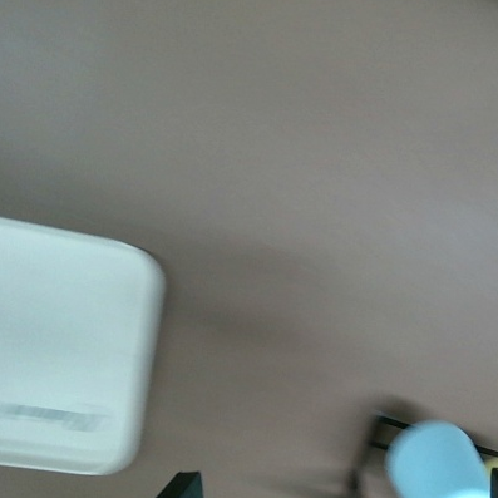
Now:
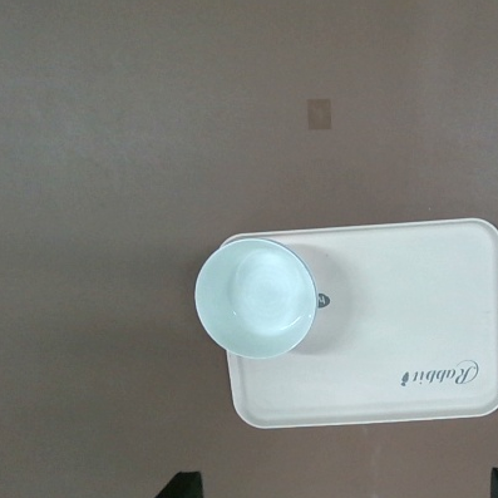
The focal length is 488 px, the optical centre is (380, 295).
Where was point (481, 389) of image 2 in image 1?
[99, 443]
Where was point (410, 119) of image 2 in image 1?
[78, 108]
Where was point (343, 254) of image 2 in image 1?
out of view
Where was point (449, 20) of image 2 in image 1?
[150, 13]
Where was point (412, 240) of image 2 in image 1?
[49, 247]
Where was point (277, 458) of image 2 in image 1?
out of view
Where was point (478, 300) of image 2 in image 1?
[118, 338]
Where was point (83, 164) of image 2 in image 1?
out of view
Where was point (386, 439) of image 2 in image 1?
out of view
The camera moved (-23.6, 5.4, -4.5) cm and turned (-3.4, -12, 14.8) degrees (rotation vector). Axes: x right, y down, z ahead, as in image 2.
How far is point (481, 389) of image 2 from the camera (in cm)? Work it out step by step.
In image 1: (99, 443)
Lens distortion: small
Without the rotation = (99, 443) rotated by (3.4, 12, -14.8) degrees = (262, 449)
Parallax in x = 262 − 481 = -219 px
Pixels from centre = 262 − 380 = -118 px
Depth = (focal length × move right − pixels from centre × move ahead) / parallax = (488 × (-23.6) − (-118) × (-4.5)) / (-219) = (-11516.8 − 531) / (-219) = -12047.8 / (-219) = 55.0 cm
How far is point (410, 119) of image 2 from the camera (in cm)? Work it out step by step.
In image 1: (78, 108)
Lens distortion: small
Without the rotation = (78, 108) rotated by (3.4, 12, -14.8) degrees = (163, 161)
Parallax in x = 163 − 410 = -247 px
Pixels from centre = 163 − 380 = -217 px
Depth = (focal length × move right − pixels from centre × move ahead) / parallax = (488 × (-23.6) − (-217) × (-4.5)) / (-247) = (-11516.8 − 976.5) / (-247) = -12493.3 / (-247) = 50.6 cm
